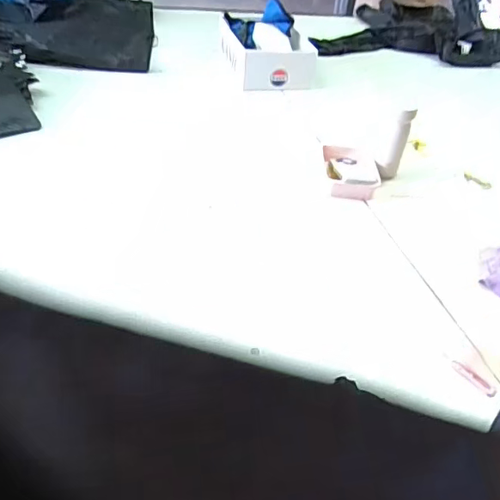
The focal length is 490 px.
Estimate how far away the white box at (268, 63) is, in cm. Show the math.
Endpoints: (222, 51), (316, 51)
Physical size: about 30.4 cm
Size in pixels = 316 - 222 = 94 px
Distance from the camera = focal length * physical size / size in pixels = 490 * 30.4 / 94 = 158.5 cm
